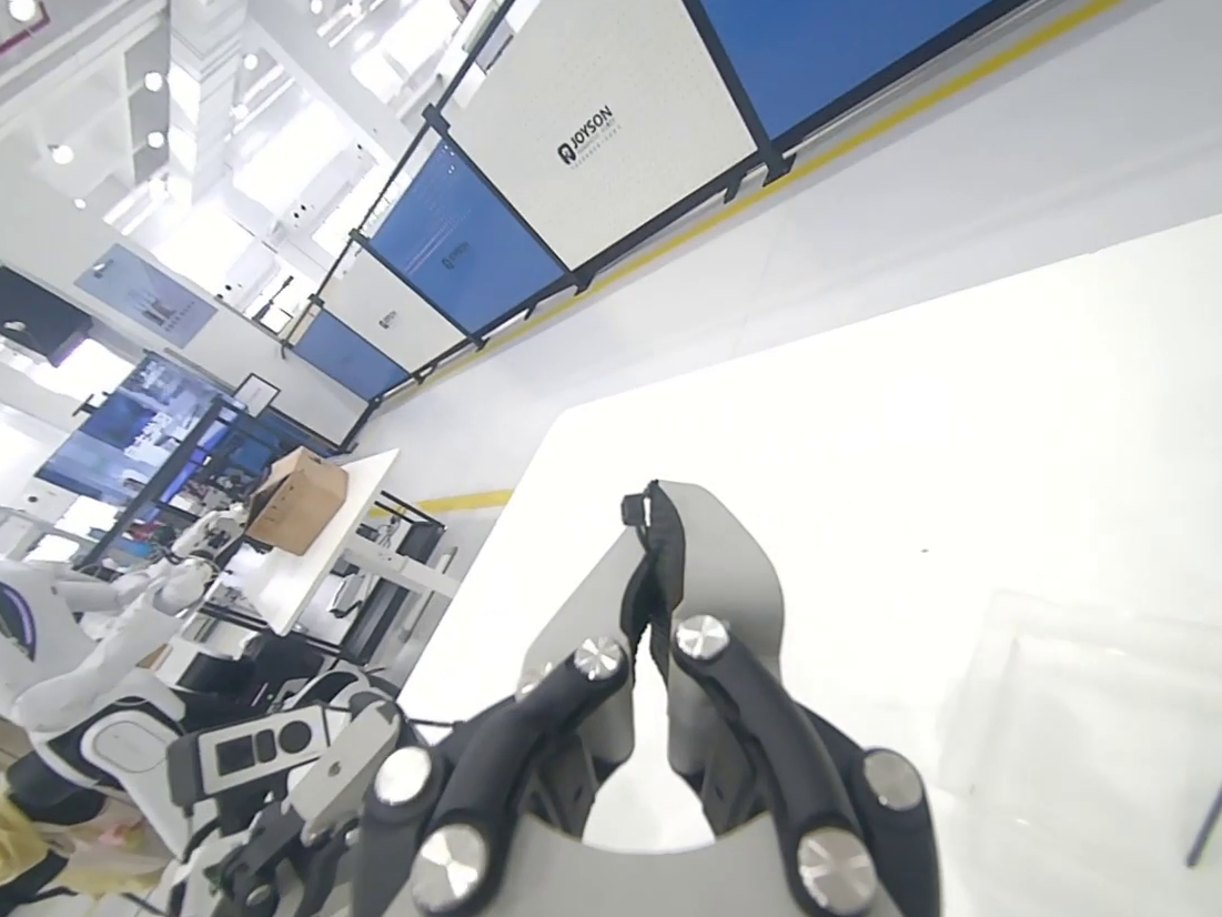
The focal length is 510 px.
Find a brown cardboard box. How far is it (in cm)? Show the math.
Location: (301, 493)
Edge pixels: (273, 546), (320, 458)
Apparent size = √((320 − 273)² + (546 − 458)²) = 100 px
Real size ≈ 30.8 cm
Depth = focal length × real size ÷ apparent size = 510 × 30.8 ÷ 100 = 157.1 cm
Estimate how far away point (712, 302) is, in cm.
193.2
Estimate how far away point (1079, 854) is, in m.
0.200
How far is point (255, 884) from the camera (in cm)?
20.0
